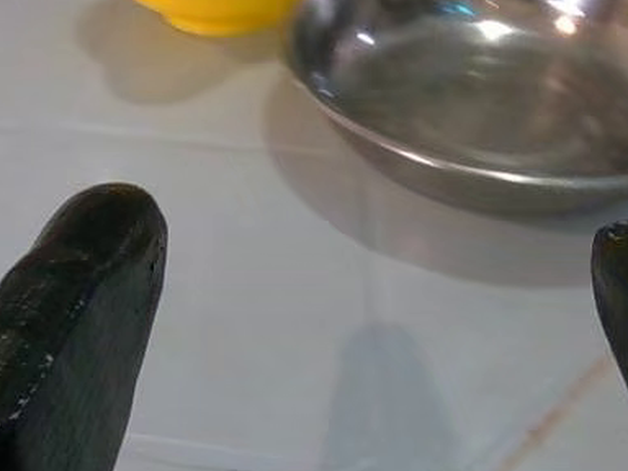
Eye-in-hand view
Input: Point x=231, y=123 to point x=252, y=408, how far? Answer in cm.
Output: About 11.7 centimeters.
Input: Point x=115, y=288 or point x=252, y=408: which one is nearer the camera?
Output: Point x=115, y=288.
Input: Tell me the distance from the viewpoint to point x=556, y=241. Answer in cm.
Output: About 19.0 centimeters.
